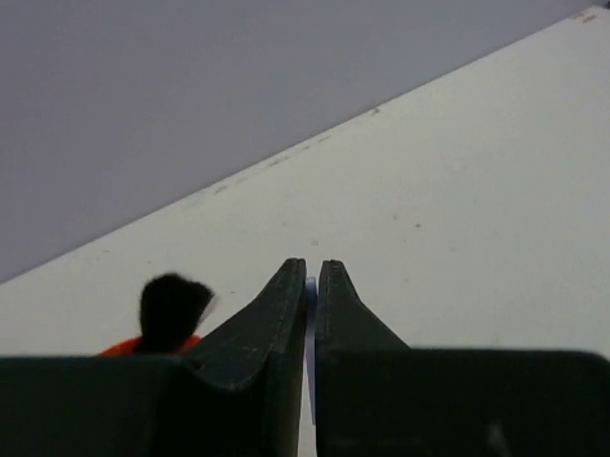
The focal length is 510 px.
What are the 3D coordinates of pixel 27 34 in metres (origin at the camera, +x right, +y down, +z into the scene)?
(-0.238, -0.167, 0.437)

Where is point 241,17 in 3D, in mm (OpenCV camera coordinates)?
(-65, -218, 517)

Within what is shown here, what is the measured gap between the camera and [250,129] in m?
0.602

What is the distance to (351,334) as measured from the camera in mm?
90

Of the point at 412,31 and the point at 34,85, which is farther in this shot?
the point at 412,31

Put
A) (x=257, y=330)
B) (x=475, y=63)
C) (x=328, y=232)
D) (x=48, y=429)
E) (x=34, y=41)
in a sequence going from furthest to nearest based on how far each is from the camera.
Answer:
(x=475, y=63)
(x=328, y=232)
(x=34, y=41)
(x=257, y=330)
(x=48, y=429)

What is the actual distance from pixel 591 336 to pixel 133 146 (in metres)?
0.478

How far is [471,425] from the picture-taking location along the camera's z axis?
31mm

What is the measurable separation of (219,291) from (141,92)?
0.216 metres

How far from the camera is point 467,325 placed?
1.423ft

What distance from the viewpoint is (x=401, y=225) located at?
1.722ft

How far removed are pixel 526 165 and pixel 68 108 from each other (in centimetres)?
48.5

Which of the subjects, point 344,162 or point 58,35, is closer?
point 58,35

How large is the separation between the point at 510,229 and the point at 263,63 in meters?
0.320

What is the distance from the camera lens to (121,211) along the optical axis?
583 millimetres

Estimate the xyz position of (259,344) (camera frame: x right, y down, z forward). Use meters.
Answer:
(-0.008, 0.020, 0.086)

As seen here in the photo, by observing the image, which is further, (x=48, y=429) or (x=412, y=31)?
(x=412, y=31)

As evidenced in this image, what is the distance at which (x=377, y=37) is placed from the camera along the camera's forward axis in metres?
0.611

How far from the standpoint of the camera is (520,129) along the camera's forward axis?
0.604 m

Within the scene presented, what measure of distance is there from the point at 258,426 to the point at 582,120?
65.7 cm

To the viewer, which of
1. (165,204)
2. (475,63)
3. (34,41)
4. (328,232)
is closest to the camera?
(34,41)

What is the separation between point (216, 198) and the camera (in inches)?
23.54

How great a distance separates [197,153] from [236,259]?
0.466ft
